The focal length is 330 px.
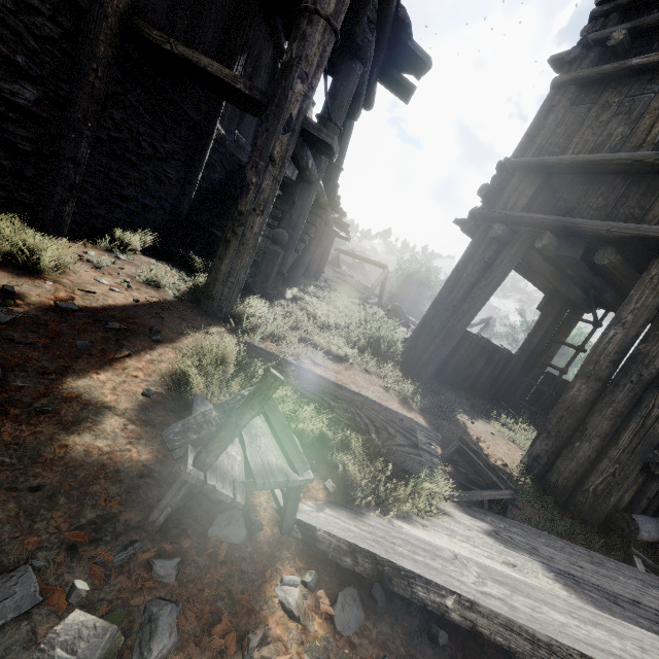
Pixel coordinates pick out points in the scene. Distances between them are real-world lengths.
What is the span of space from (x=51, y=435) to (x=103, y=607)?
799 mm

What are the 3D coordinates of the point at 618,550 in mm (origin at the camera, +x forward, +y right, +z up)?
(2857, 2505, -1915)

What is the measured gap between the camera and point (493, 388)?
291 inches

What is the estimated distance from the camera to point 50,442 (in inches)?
56.1

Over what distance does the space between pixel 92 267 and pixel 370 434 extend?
3428 mm

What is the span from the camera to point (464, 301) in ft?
17.3

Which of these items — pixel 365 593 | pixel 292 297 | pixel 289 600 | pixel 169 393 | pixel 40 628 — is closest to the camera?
pixel 40 628

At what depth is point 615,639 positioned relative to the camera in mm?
1146

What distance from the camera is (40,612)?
957 millimetres

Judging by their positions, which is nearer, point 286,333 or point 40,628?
point 40,628

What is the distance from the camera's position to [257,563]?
1.35 meters

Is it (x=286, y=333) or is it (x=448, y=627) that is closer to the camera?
(x=448, y=627)

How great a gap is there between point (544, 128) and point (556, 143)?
38 centimetres

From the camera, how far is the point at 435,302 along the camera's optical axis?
577cm

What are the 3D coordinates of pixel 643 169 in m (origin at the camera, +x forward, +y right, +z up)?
(3.83, 3.65, 1.86)

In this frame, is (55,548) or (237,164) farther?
(237,164)

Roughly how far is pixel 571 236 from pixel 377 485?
423 cm

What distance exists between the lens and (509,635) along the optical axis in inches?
44.9

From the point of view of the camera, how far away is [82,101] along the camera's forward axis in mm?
3537

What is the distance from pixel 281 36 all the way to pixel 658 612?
981 centimetres

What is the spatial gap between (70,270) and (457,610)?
3.98m

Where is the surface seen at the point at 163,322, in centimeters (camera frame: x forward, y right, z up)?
(310, -157, 6)

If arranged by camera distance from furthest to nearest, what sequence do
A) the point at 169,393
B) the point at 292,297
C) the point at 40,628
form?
1. the point at 292,297
2. the point at 169,393
3. the point at 40,628
